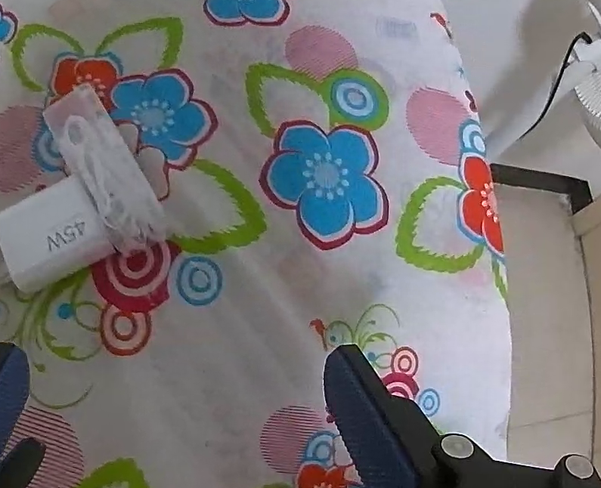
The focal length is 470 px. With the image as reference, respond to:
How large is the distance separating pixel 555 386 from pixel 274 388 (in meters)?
1.184

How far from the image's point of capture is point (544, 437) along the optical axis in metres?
1.067

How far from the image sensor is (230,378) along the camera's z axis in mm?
235

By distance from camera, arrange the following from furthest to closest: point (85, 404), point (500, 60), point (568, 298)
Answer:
1. point (568, 298)
2. point (500, 60)
3. point (85, 404)

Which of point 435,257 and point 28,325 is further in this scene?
point 435,257

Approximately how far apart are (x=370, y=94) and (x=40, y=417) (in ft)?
0.955

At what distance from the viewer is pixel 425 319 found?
26.9cm

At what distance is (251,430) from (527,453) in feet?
3.739

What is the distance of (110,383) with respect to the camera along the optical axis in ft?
0.722

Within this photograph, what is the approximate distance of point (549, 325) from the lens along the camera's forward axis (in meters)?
1.153

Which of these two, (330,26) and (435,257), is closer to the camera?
(435,257)

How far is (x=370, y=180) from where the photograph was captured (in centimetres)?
29.1

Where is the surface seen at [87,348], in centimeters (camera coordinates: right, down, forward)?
(-11.0, 5.7, 22.3)

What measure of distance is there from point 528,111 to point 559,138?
0.499m

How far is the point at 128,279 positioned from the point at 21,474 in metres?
0.154

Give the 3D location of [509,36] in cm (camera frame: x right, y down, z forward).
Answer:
(37.9, -33.7, 68.7)

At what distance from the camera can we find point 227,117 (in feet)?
0.934

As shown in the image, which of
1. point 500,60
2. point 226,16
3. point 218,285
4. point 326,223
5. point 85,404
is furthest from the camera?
point 500,60

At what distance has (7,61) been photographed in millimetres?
268

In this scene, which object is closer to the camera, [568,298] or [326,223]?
[326,223]

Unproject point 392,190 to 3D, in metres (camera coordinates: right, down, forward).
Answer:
(0.060, -0.033, 0.292)

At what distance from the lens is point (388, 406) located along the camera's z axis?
0.094 metres

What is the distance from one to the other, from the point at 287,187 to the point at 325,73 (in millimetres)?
96
